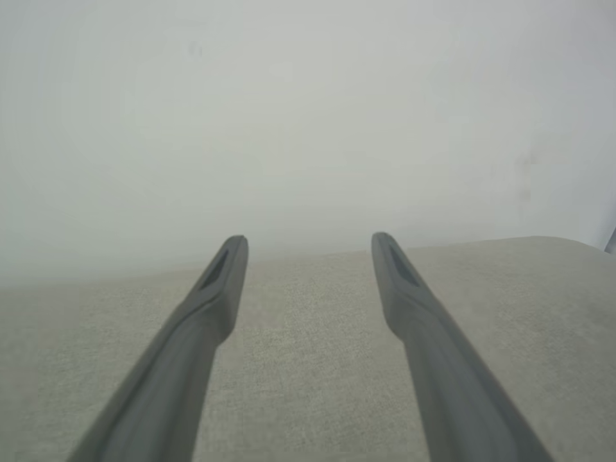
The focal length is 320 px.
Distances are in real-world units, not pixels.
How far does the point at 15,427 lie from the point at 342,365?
224 millimetres

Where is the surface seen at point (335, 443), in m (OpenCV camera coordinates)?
(0.018, 0.137, 0.205)

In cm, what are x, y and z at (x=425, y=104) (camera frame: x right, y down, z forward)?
(21.7, -23.5, 56.0)

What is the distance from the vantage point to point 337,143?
0.543 m

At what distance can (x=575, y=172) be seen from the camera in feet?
2.530

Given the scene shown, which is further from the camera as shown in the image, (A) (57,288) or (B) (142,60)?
(B) (142,60)

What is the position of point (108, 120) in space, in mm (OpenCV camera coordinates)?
(-272, -152, 434)

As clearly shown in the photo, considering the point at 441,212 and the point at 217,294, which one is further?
the point at 441,212

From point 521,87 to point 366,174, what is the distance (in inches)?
14.93

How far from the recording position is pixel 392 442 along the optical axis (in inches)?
8.13

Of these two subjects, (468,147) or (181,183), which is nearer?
(181,183)

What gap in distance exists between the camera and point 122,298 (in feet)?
1.105

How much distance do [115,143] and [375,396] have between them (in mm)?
457

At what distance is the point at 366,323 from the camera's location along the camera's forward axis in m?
0.308

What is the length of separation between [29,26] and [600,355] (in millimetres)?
720

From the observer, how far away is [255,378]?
24.6 cm

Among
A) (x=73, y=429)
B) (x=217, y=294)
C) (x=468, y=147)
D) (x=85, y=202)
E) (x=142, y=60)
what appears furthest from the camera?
(x=468, y=147)

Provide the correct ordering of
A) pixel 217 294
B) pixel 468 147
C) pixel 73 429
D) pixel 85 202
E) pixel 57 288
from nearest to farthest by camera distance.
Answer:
1. pixel 217 294
2. pixel 73 429
3. pixel 57 288
4. pixel 85 202
5. pixel 468 147

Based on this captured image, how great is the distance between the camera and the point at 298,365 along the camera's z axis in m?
0.259

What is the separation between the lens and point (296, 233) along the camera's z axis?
0.598 metres

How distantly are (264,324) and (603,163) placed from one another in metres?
1.020

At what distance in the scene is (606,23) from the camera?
0.598 m

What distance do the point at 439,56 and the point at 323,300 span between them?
0.477 m
